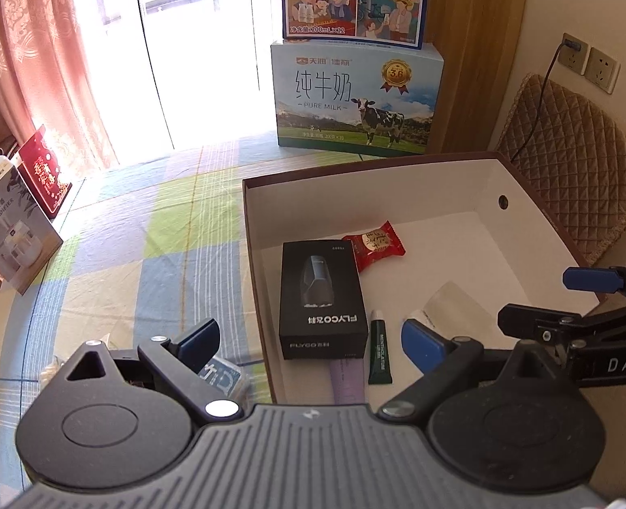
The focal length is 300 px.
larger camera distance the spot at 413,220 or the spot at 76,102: the spot at 76,102
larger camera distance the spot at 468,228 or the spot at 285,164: the spot at 285,164
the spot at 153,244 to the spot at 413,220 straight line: 0.385 metres
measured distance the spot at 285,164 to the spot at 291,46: 0.209 metres
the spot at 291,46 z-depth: 0.391 metres
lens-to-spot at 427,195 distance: 0.384 metres
